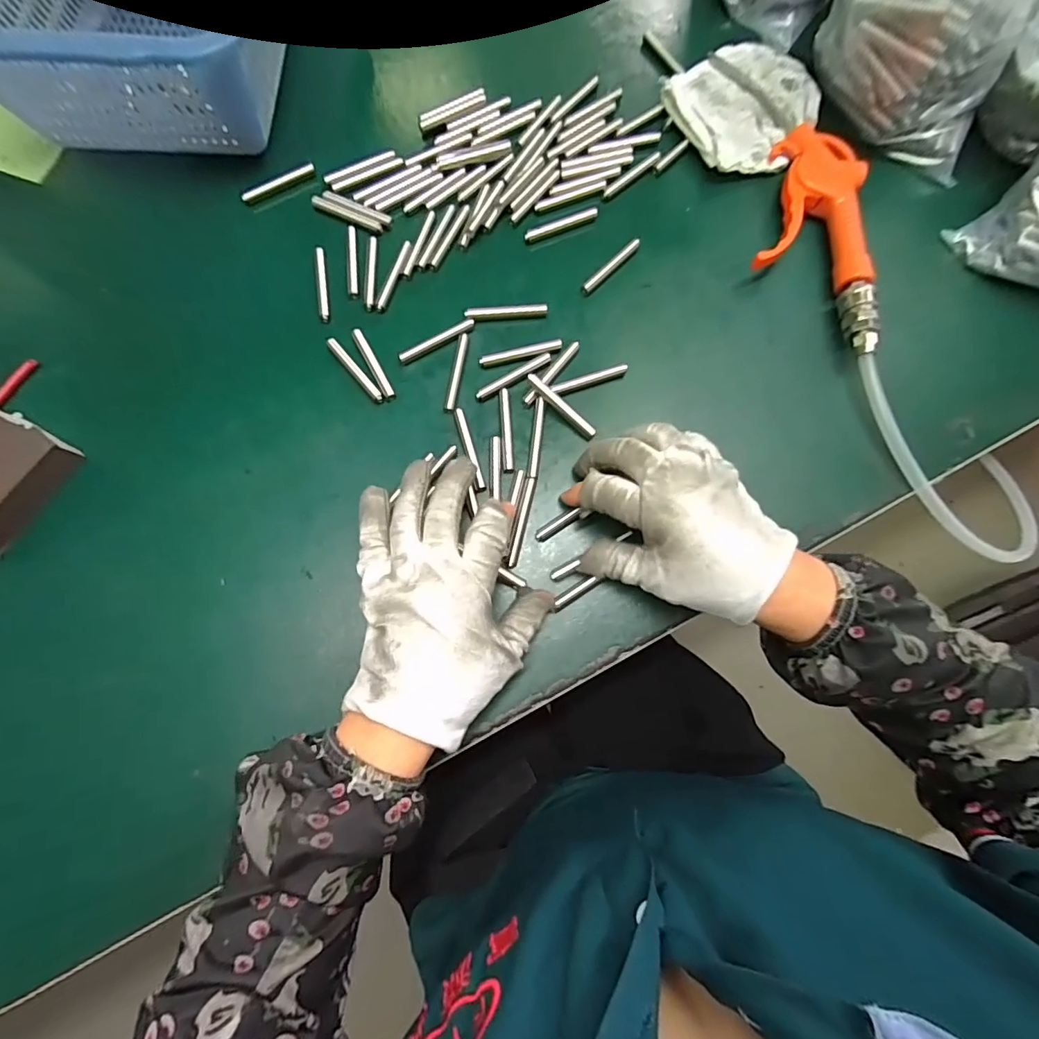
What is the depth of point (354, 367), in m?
0.332
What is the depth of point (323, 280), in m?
0.345
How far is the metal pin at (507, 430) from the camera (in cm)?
32.3
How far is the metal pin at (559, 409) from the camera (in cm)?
32.4
